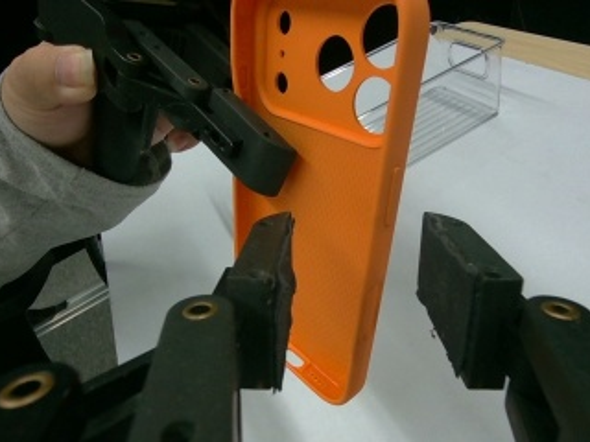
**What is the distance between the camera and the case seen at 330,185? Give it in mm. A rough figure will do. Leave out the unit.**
134

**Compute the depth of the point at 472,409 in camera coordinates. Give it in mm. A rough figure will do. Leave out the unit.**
206

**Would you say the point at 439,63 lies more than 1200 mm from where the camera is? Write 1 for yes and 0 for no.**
0

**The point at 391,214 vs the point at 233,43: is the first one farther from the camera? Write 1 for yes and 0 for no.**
0

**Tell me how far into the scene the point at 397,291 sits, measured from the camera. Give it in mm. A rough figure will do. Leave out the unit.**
274

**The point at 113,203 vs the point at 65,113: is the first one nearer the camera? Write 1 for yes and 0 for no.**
0

